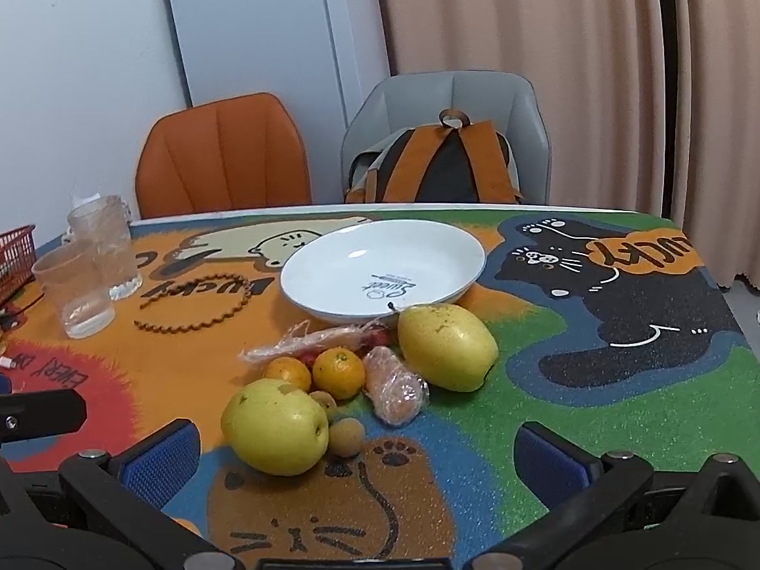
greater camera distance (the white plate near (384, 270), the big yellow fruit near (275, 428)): the white plate
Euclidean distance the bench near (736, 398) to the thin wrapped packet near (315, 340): 13.7 inches
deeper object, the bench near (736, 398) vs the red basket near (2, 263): the red basket
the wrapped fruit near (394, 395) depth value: 13.6 inches
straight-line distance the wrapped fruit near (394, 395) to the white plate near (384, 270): 8.6 inches
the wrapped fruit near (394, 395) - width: 1.5 inches
